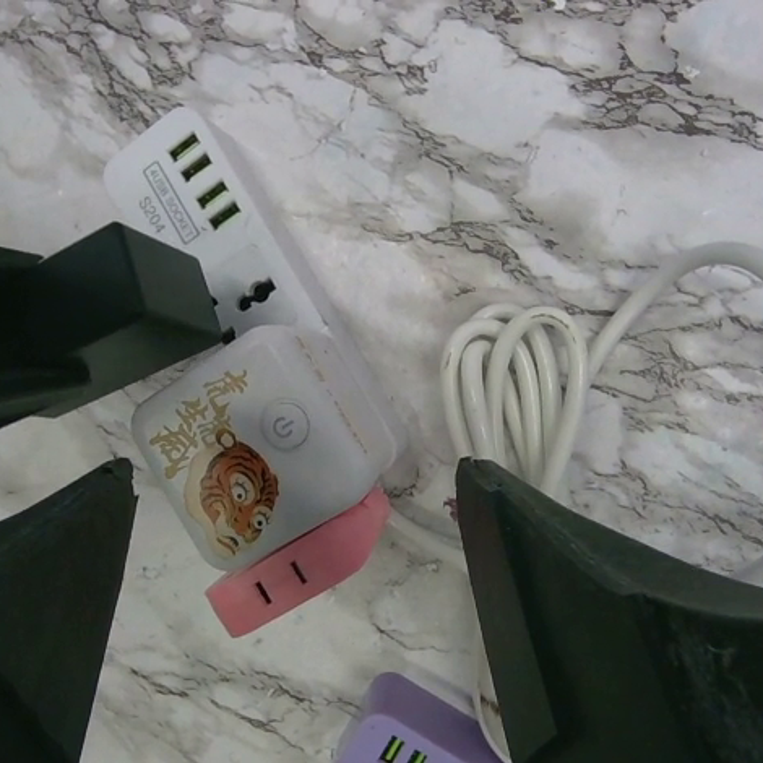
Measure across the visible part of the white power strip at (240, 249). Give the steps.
Physical size ~ 15.6 cm
Endpoints: (139, 137), (407, 433)
Apparent size = sqrt((407 - 139)**2 + (433 - 137)**2) = 399 px
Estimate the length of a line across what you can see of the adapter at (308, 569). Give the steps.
Physical size ~ 1.6 cm
Endpoints: (293, 543), (322, 592)
Apparent size = sqrt((322 - 293)**2 + (592 - 543)**2) = 57 px
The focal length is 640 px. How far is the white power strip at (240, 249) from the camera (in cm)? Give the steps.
Distance from the camera = focal length * physical size / apparent size = 640 * 15.6 / 399 = 25.0 cm
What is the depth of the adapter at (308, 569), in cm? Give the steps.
Distance from the camera = focal length * physical size / apparent size = 640 * 1.6 / 57 = 18.0 cm
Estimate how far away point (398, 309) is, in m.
0.256
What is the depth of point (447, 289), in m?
0.251
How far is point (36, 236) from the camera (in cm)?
29.4
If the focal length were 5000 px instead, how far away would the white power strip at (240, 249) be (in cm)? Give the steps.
Distance from the camera = focal length * physical size / apparent size = 5000 * 15.6 / 399 = 195.5 cm
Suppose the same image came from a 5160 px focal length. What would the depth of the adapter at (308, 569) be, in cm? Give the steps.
Distance from the camera = focal length * physical size / apparent size = 5160 * 1.6 / 57 = 144.8 cm
